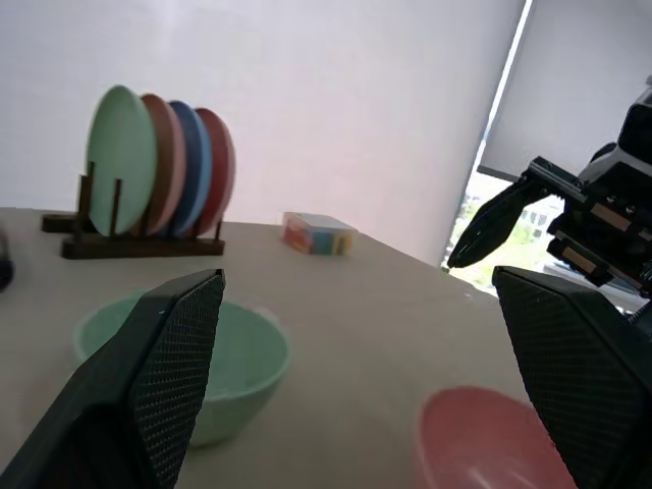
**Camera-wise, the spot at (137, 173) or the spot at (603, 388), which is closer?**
the spot at (603, 388)

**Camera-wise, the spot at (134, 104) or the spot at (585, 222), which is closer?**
the spot at (585, 222)

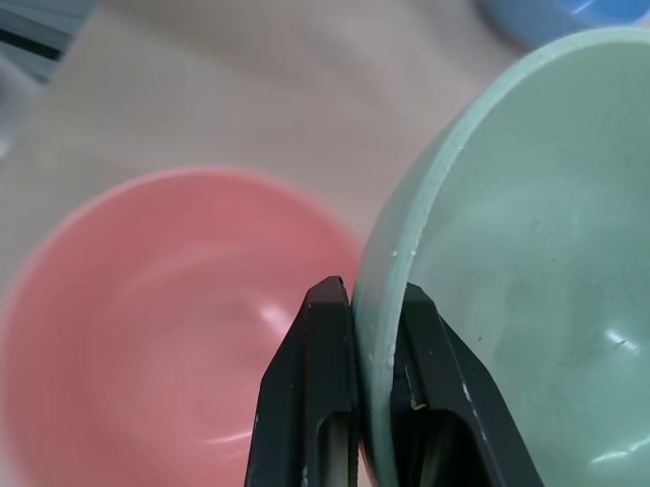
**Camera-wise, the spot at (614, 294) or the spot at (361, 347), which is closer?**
the spot at (361, 347)

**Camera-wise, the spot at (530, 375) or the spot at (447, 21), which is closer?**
the spot at (530, 375)

